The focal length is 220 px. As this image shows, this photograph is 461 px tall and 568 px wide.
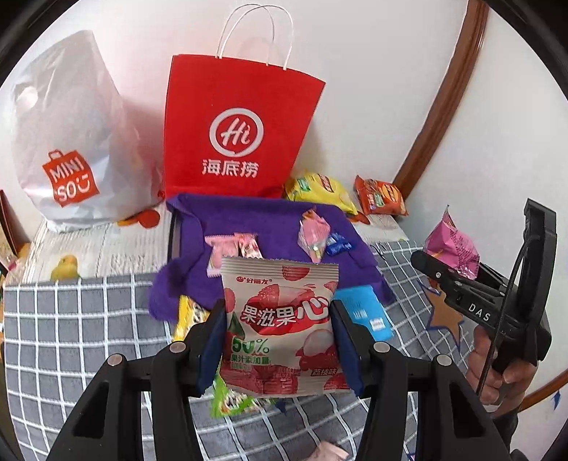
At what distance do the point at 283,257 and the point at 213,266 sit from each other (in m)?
0.12

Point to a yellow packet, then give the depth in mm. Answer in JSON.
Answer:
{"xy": [187, 318], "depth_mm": 210}

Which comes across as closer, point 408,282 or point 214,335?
point 214,335

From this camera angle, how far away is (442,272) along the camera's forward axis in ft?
0.51

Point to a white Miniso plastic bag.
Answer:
(69, 148)

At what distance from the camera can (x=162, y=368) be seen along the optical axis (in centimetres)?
5.6

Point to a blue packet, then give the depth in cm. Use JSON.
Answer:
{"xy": [366, 315], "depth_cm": 25.7}

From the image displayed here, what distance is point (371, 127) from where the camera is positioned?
527 millimetres

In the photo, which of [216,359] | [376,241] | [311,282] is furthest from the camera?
[376,241]

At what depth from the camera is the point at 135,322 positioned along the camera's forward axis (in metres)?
0.21

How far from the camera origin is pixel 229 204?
0.39 meters

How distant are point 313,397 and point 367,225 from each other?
42.3 centimetres

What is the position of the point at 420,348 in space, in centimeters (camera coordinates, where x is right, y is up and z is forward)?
(24.5, -20.3, 30.0)

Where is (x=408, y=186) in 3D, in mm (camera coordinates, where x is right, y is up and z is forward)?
(428, 159, 671)

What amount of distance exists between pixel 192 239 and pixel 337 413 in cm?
32.3

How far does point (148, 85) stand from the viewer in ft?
0.95

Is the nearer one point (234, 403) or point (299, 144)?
point (234, 403)

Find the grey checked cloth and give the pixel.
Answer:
(83, 322)

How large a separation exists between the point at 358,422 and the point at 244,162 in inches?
16.64

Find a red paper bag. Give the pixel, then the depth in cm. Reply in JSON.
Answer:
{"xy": [236, 130], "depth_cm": 31.3}

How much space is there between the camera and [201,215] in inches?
14.52

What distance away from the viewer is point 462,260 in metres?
0.16

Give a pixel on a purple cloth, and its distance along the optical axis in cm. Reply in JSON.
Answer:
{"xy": [276, 220], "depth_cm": 42.3}
